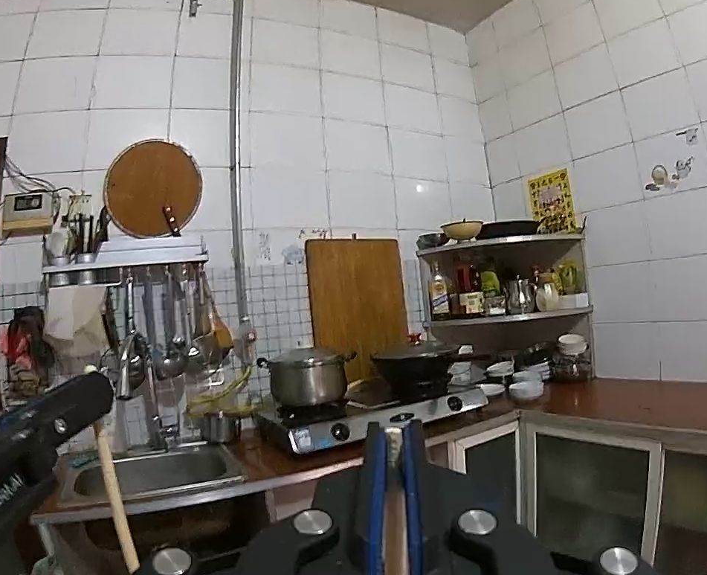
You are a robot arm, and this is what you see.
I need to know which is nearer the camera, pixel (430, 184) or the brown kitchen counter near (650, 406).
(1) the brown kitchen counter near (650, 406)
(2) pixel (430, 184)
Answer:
1
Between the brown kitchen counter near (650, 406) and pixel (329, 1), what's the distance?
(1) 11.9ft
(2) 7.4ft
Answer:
2
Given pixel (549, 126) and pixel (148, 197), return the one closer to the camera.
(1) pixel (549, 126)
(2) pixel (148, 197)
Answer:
2
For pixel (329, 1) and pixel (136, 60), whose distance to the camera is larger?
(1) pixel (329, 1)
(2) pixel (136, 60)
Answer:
1
